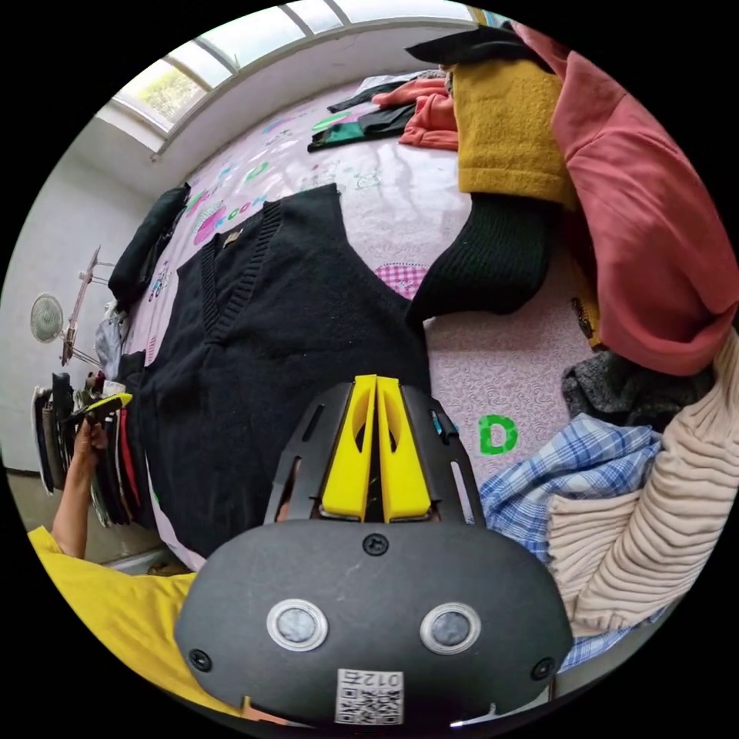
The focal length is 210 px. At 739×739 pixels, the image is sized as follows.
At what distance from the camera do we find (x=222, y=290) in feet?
0.866

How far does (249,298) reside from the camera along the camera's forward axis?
23.8cm

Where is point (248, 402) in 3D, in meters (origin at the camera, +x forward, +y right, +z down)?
(0.215, -0.132, 0.028)

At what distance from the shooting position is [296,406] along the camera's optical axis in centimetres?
19.8

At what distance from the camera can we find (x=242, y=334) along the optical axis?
230 millimetres

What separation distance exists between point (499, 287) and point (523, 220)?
0.274 ft

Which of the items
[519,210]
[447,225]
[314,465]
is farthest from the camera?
[447,225]

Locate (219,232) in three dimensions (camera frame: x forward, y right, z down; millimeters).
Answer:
(315, -303, -291)

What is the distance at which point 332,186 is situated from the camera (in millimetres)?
234

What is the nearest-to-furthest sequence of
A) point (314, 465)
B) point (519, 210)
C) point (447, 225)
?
point (314, 465), point (519, 210), point (447, 225)

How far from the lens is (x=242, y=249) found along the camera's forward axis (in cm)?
26.8

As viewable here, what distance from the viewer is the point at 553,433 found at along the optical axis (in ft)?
0.446

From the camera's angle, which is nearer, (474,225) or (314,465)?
(314,465)

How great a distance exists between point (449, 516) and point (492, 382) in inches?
5.34

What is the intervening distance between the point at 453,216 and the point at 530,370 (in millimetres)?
177

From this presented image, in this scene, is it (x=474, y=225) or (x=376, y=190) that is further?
(x=376, y=190)

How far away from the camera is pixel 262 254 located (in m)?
0.245

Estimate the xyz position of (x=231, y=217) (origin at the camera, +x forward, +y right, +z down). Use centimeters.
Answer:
(31.4, -28.0, -32.4)

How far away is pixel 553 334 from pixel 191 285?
0.535 m

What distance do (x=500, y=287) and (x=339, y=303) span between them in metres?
0.143

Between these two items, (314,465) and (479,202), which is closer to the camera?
(314,465)

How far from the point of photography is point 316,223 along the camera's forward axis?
0.228 m

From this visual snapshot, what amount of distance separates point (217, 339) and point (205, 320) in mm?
59
